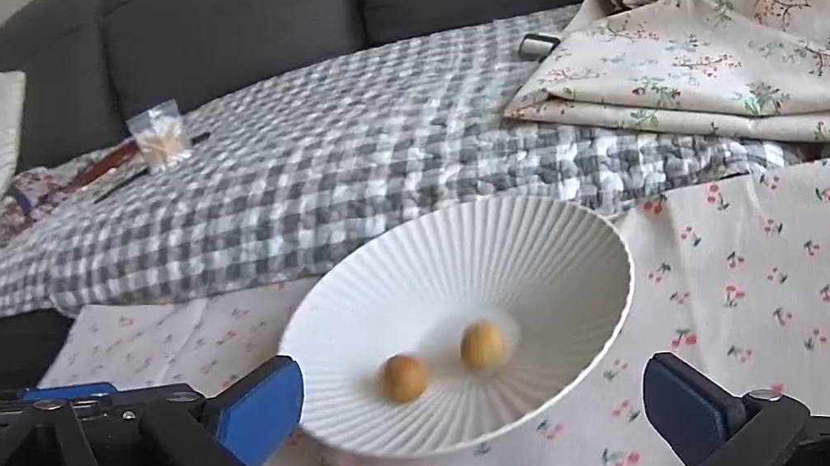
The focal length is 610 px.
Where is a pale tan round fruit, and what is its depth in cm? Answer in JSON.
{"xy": [480, 342], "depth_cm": 34.8}
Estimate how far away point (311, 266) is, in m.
0.486
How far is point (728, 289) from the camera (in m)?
0.336
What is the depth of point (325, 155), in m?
0.546
